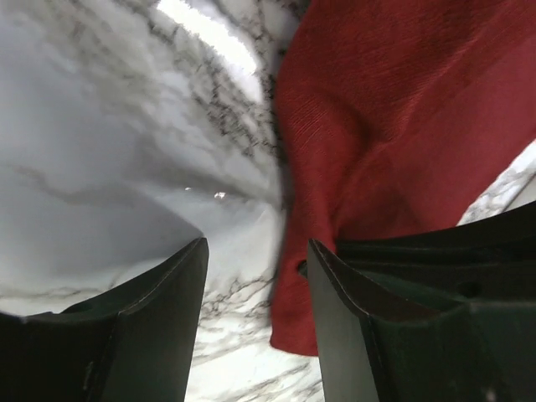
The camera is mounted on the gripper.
1. Determine whether the dark red napkin at column 406, row 98 is positioned to the right of the gripper in the frame.
yes
2. Along the viewing direction, how far away is the dark red napkin at column 406, row 98? Round it.
12cm
